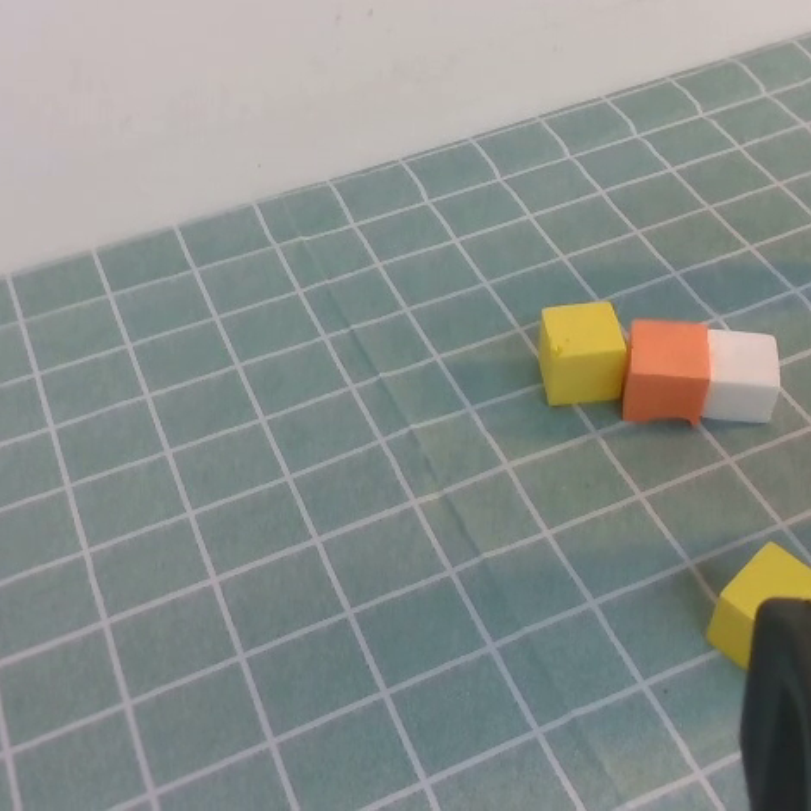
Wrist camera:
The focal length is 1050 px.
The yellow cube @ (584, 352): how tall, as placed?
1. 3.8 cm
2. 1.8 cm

1.

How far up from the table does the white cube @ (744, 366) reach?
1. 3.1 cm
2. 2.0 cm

1.

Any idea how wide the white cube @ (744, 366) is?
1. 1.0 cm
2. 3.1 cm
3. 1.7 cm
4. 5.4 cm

2.

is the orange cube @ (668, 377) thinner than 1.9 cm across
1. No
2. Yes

1.

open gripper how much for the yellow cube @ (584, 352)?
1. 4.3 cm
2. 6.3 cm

1.

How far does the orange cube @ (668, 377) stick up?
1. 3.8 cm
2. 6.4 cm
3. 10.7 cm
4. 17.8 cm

1.

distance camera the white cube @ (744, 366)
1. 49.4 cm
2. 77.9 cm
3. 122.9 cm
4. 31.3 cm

1.

